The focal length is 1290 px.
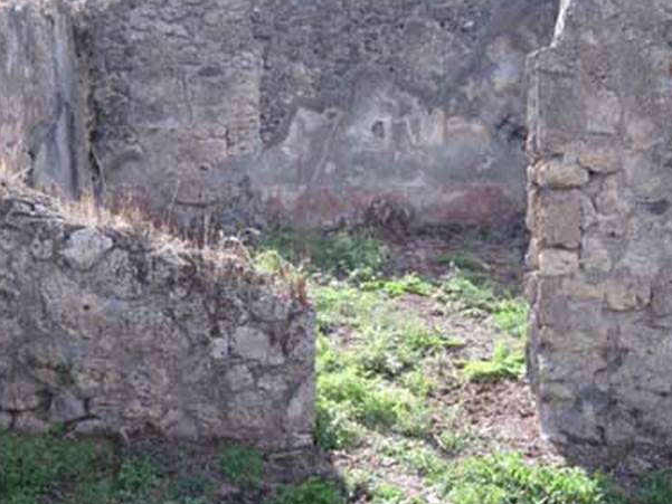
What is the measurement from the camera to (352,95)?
11.2m

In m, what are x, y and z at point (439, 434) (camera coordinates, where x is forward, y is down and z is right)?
(6.03, 0.85, 0.49)

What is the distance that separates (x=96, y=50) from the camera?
1127cm

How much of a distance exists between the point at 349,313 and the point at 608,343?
8.34ft

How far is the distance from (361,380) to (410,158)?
483 centimetres

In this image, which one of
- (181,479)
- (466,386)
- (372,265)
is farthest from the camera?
(372,265)

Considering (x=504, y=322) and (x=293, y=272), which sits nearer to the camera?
(x=293, y=272)

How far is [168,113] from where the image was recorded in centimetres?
1126

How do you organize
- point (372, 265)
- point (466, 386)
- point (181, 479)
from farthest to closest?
point (372, 265) → point (466, 386) → point (181, 479)

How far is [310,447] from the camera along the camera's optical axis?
18.5 feet

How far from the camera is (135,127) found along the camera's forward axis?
11291 mm

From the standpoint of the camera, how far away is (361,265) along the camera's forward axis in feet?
31.6

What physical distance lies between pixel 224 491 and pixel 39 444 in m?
0.80

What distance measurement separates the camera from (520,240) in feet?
35.0

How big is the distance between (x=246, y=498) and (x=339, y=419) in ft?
2.83

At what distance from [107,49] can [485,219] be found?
11.9 ft

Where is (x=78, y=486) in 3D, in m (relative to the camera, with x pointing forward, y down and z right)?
(5.06, 0.92, -1.01)

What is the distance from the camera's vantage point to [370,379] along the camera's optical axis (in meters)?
6.81

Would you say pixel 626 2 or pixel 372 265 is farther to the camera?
pixel 372 265

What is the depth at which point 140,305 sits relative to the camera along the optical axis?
5.45m

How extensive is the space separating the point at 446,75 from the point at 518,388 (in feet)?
16.4

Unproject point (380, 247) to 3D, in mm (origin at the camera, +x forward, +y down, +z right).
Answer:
(10099, -35, 350)

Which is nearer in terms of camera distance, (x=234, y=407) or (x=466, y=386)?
(x=234, y=407)
